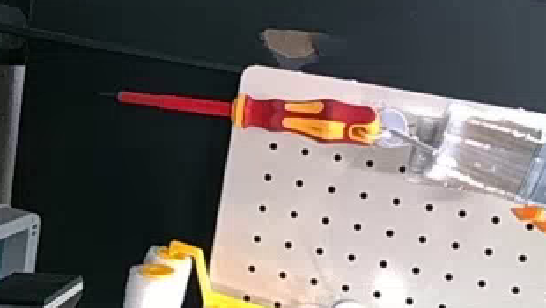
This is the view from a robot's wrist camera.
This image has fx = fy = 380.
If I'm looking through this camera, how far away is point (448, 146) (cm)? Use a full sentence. The range from the camera to point (448, 146) is 25.3cm.
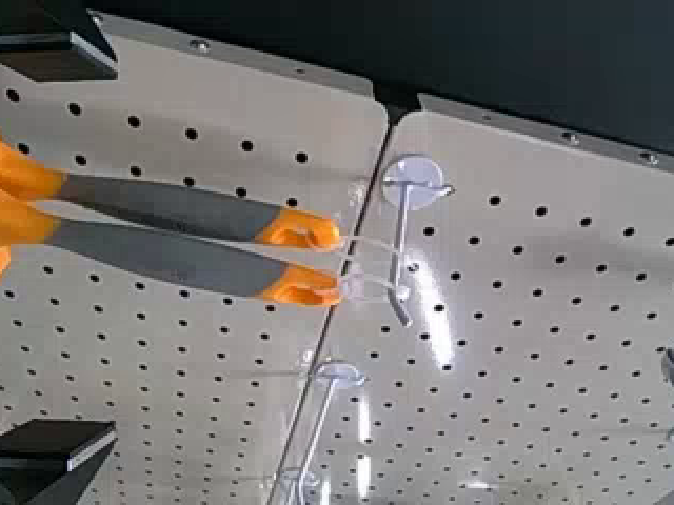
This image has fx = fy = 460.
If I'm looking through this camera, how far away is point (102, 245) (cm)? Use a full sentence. The range from the camera to point (102, 245) is 17.2cm.
